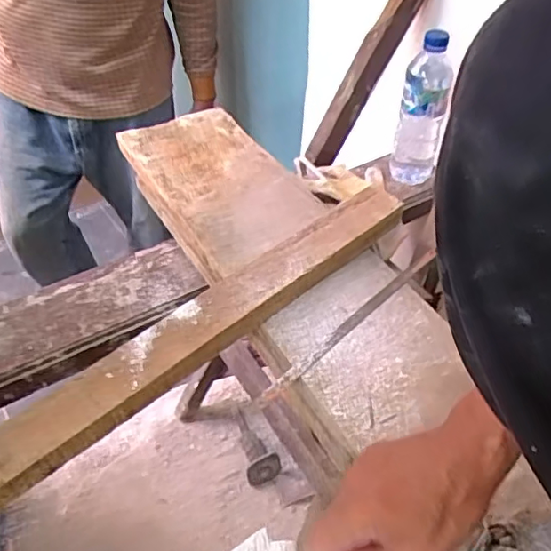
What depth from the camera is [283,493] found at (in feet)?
4.33

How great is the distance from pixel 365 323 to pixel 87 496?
3.116 feet

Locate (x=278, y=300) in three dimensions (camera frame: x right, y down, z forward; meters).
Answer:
(0.003, 0.027, 0.628)

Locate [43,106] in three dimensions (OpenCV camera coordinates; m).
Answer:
(-0.505, -0.370, 1.270)

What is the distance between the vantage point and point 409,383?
581 millimetres

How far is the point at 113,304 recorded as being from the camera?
723mm

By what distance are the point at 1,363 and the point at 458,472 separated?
511 mm

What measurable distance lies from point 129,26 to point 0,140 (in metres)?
0.40

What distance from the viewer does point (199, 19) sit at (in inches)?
49.69

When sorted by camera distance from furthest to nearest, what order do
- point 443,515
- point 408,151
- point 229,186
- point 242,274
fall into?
point 408,151 > point 229,186 > point 242,274 > point 443,515

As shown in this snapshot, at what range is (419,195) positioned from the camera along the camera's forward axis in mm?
903

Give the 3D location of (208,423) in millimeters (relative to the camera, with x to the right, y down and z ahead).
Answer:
(-165, 364, 1432)

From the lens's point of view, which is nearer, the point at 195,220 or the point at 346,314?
the point at 346,314

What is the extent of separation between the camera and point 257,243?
2.373 ft

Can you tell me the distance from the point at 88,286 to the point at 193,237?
0.15 m

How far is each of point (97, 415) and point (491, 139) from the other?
0.44 meters

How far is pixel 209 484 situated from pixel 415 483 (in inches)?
41.00

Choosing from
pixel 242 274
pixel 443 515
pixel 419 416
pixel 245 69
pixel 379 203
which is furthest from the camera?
pixel 245 69

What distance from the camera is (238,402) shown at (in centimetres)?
148.4

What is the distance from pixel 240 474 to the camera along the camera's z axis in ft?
4.44

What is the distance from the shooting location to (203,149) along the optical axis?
2.847 ft

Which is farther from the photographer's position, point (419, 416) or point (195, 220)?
point (195, 220)

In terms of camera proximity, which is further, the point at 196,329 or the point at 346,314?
the point at 346,314
